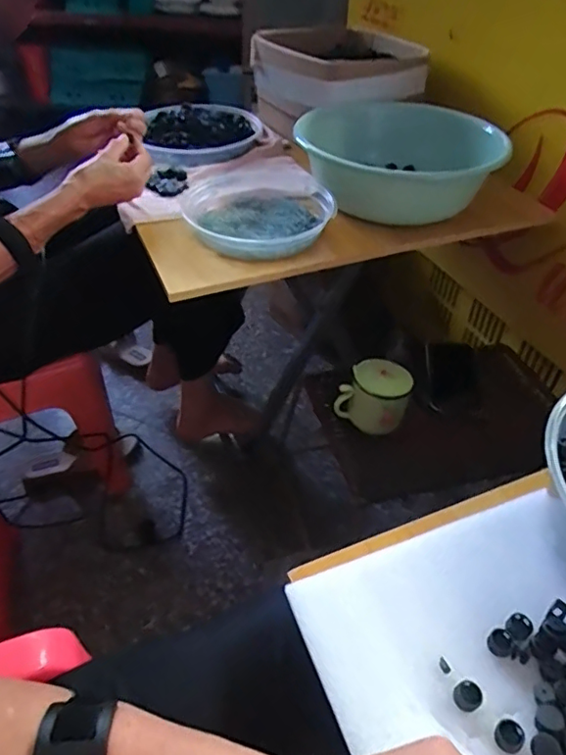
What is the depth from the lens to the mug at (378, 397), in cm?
84.0
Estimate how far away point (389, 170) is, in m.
0.878
